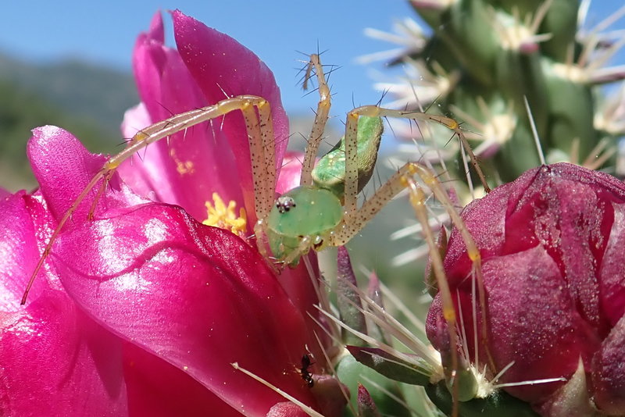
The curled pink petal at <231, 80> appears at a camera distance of 0.109 m.
